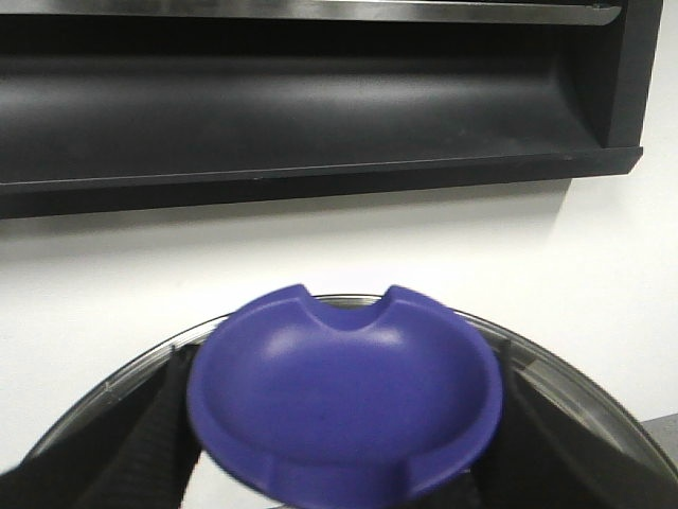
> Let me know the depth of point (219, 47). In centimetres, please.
37.4
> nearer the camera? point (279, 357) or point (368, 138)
point (279, 357)
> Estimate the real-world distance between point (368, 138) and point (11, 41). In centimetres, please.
24.4
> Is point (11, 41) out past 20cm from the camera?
yes
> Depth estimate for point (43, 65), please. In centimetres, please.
34.2
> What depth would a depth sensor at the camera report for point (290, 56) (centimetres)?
39.0
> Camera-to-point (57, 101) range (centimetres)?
34.3
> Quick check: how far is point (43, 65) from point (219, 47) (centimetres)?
11.4
